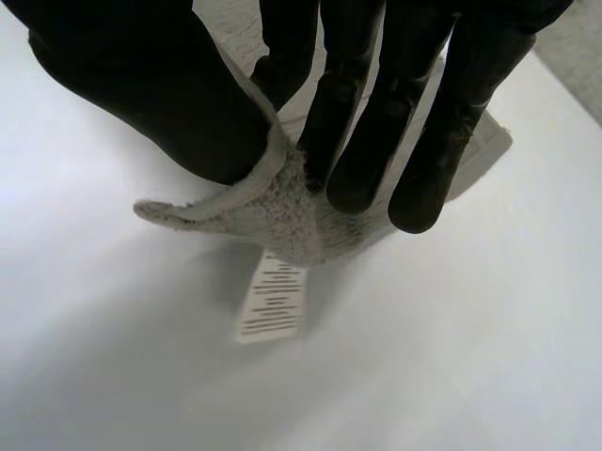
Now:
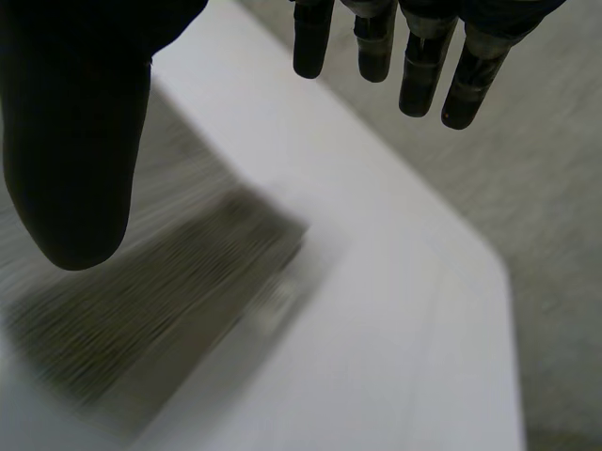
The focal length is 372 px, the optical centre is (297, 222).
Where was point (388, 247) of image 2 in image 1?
[589, 232]
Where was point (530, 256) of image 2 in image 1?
out of view
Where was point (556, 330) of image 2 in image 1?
out of view
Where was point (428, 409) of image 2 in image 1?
out of view
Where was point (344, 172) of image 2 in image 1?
[552, 150]
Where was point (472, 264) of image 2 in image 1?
out of view
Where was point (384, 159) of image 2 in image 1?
[596, 141]
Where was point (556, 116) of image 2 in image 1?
out of view
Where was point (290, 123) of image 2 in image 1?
[503, 95]
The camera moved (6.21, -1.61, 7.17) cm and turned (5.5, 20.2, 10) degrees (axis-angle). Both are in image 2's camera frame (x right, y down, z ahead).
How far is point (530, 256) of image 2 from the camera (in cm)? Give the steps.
Match in image 1: out of view, so can't triangulate
Estimated depth ≈ 59.7 cm
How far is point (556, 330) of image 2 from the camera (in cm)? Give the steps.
Match in image 1: out of view, so can't triangulate
Estimated depth ≈ 62.8 cm
